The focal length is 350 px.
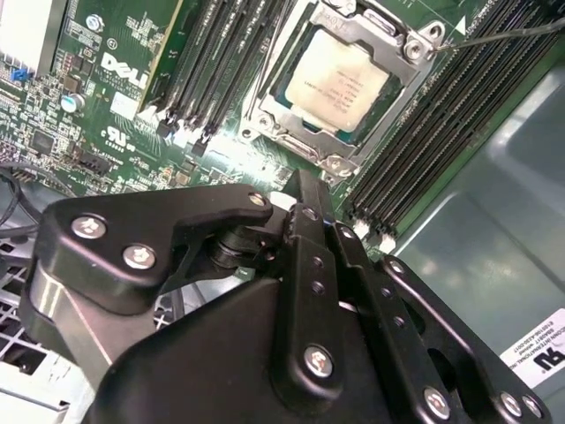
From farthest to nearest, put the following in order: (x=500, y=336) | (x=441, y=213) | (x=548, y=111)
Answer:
(x=441, y=213)
(x=548, y=111)
(x=500, y=336)

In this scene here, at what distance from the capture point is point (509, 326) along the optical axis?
0.459 ft

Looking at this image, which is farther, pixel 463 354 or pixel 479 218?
pixel 479 218

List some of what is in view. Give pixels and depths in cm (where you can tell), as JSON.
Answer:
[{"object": "cpu", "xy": [340, 79], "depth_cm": 18.1}, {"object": "thin wire lever", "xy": [500, 36]}]

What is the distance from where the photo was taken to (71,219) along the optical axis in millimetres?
71

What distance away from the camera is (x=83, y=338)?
0.217 feet

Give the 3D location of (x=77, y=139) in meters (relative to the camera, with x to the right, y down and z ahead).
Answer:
(-0.122, -0.042, 0.207)

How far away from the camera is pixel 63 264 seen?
0.221ft

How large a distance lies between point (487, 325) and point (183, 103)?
0.184m

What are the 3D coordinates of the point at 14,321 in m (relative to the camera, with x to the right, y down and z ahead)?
(-0.164, 0.069, 0.213)

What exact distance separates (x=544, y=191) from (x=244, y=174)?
154 millimetres

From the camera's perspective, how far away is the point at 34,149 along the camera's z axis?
211 mm

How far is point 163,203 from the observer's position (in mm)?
92

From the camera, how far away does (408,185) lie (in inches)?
8.41

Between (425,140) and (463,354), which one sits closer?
(463,354)

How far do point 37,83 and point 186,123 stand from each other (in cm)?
8.8

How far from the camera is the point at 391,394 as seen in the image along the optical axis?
72 millimetres

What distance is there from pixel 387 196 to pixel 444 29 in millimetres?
95
